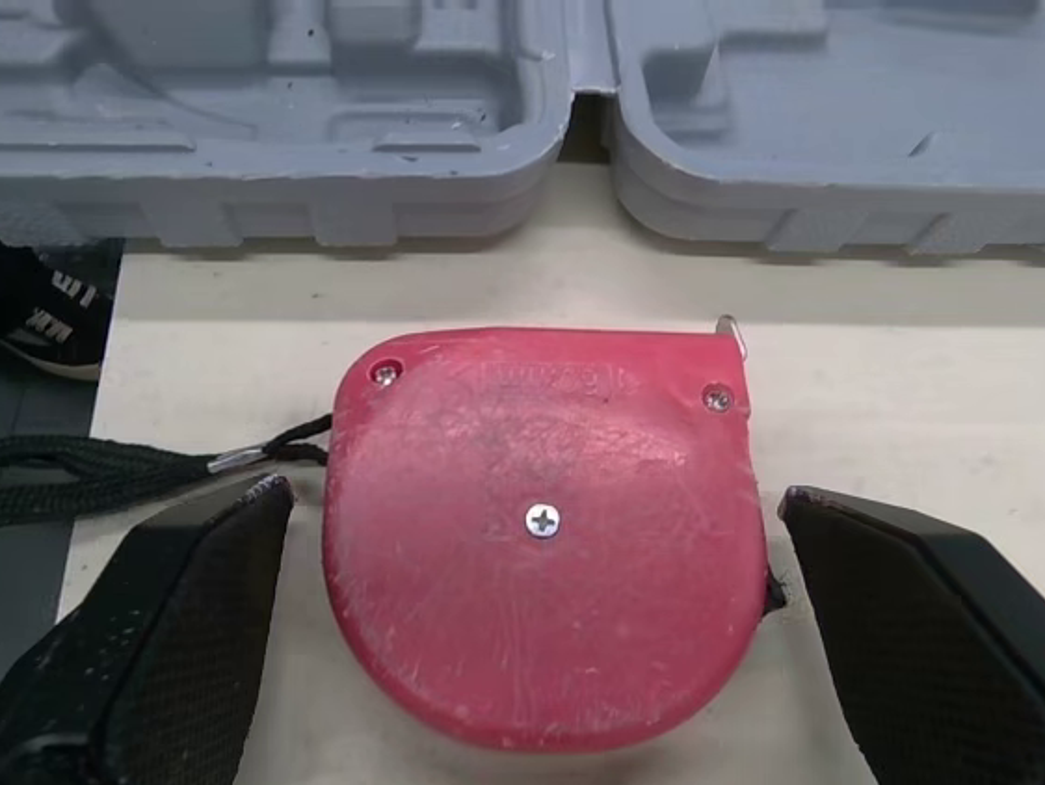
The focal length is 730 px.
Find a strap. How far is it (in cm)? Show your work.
Pixel: (56, 482)
Opposite edges: (108, 442), (114, 512)
Size in pixels = √((114 - 108)² + (512 - 442)²) = 70 px
Actual size ≈ 1.1 cm
Distance from the camera = focal length · actual size / size in pixels = 730 · 1.1 / 70 = 11.5 cm
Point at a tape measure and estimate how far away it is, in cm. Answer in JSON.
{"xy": [543, 532], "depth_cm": 8.5}
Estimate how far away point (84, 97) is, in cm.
12.3
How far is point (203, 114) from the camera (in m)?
0.123
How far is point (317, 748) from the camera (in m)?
0.094
